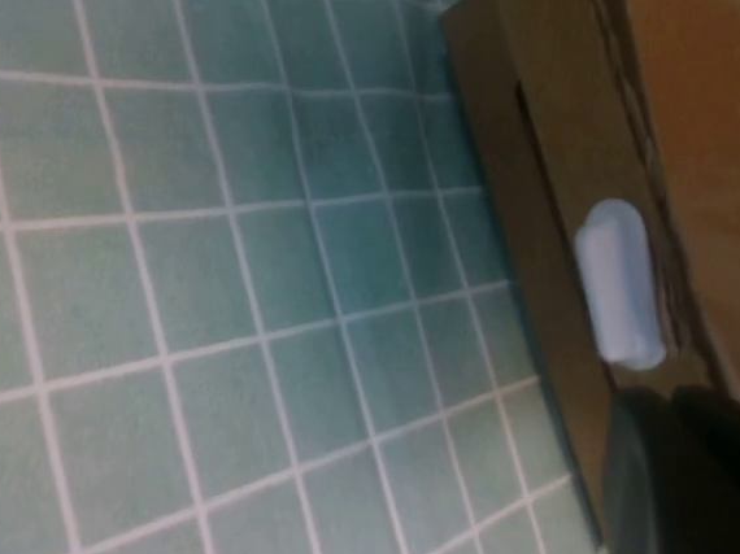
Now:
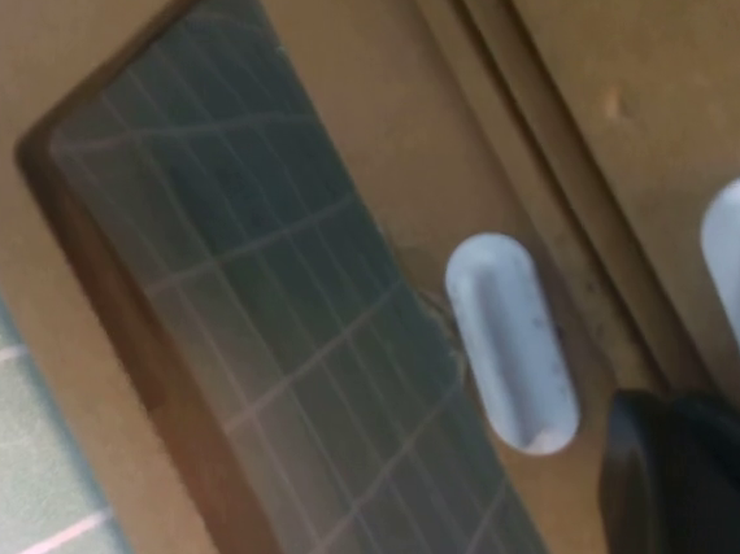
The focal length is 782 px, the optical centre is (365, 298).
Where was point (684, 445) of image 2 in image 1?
on the gripper
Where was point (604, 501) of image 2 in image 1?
on the gripper
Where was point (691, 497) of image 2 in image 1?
on the gripper
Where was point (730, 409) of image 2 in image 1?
on the gripper
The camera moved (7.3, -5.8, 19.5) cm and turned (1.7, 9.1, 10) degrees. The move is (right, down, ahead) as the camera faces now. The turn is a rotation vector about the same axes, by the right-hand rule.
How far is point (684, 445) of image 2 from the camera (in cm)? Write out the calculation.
In image 1: it moves with the camera, so can't triangulate
Depth ≈ 8.6 cm
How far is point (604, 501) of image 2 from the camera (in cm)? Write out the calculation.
In image 1: it moves with the camera, so can't triangulate
Depth ≈ 11.8 cm
